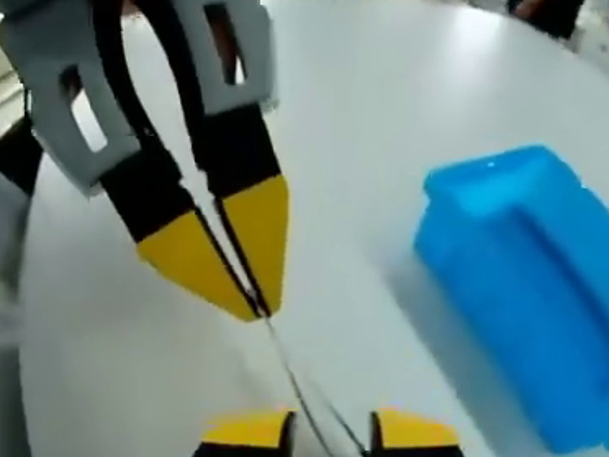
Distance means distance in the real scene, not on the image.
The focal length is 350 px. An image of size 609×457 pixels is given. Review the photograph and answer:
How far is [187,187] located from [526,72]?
0.536m

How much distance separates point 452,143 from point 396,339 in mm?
191

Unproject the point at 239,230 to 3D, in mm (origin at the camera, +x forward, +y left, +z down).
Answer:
(105, 20, 0)

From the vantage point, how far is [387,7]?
59.4cm

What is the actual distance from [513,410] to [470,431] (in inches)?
1.11

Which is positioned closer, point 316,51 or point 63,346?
point 63,346

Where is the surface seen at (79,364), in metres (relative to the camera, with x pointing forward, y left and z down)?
(0.145, 0.121, 0.070)

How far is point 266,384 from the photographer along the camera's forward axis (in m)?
0.148

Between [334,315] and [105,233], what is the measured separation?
0.155 metres

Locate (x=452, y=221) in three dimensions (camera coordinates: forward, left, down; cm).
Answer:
(15.8, -7.2, -0.3)

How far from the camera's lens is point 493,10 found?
5.635 ft

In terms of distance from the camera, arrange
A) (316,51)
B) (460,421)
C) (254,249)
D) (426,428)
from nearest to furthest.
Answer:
1. (426,428)
2. (254,249)
3. (460,421)
4. (316,51)

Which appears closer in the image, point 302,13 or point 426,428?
point 426,428

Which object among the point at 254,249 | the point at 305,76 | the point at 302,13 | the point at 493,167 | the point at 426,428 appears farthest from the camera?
the point at 302,13

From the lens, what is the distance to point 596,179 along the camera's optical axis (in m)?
0.269

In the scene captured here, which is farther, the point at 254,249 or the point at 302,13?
the point at 302,13

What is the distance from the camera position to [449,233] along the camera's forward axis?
0.163 m

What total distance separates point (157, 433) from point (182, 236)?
0.330ft

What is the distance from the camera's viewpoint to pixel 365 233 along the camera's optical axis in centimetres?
20.7

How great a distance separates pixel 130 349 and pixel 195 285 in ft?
0.279

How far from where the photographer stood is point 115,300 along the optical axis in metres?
0.171

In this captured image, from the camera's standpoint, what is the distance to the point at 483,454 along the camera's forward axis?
12.3cm

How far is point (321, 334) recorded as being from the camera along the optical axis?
165mm
